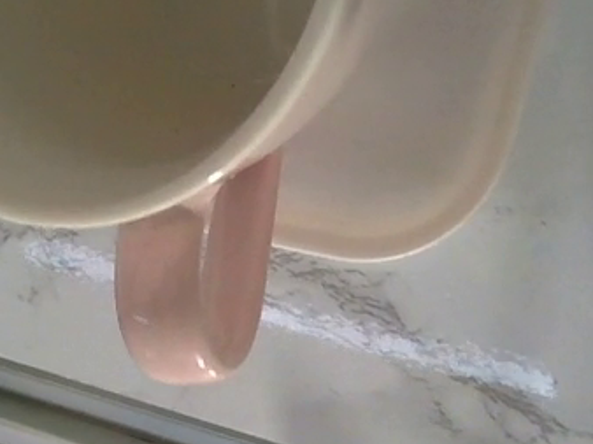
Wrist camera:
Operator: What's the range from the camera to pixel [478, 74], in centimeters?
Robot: 17.3 centimeters
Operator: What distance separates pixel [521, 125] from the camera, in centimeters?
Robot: 17.7 centimeters
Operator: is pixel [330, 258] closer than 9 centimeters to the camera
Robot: nope
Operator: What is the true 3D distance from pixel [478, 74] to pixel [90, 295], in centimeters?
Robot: 12.8 centimeters
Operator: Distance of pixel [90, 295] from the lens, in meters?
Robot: 0.212 meters
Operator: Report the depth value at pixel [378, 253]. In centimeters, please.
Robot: 18.2 centimeters
